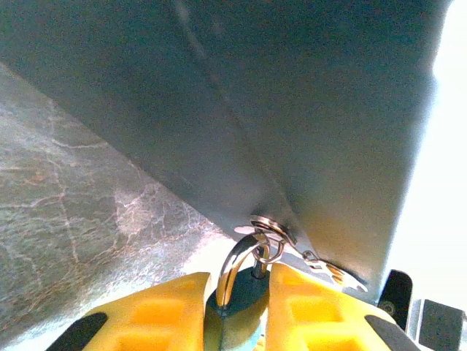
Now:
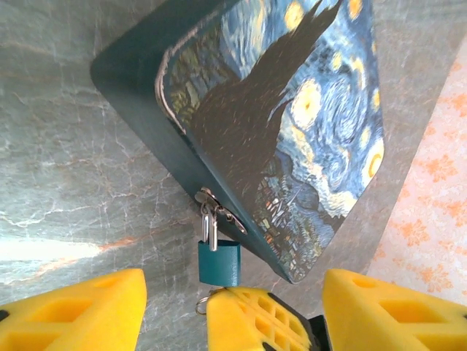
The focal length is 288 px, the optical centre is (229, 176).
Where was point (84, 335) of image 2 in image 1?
on the gripper
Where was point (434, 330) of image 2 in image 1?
on the gripper
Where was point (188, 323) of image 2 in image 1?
out of view
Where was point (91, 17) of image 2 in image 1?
out of view
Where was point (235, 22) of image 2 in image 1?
out of view
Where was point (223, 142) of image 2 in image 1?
out of view
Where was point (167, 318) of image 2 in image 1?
out of view
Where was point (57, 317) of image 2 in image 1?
on the gripper
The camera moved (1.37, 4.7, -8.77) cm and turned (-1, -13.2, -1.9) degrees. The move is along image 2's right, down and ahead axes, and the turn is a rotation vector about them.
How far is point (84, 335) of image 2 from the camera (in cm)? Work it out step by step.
Match in image 1: it moves with the camera, so can't triangulate
Estimated depth: about 5.8 cm
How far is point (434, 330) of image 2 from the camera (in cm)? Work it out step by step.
Match in image 1: it moves with the camera, so can't triangulate
Estimated depth: about 5.8 cm
